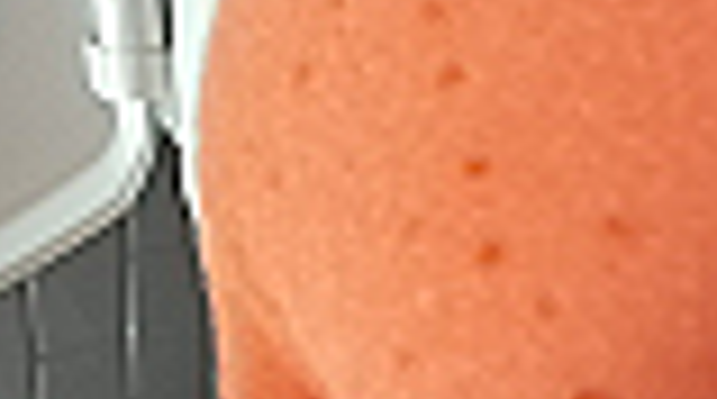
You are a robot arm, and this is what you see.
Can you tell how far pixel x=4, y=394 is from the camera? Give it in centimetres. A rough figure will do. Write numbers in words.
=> Sixty-three centimetres
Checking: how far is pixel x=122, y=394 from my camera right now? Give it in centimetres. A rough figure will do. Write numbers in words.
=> Seventy-one centimetres
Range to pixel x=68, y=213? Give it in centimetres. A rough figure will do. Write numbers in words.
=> Twenty-six centimetres
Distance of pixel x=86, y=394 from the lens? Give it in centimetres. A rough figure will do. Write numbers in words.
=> Sixty-eight centimetres
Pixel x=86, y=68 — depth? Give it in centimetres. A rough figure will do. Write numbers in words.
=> Twenty-five centimetres
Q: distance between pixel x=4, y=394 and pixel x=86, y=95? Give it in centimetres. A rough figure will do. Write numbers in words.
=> Forty-seven centimetres
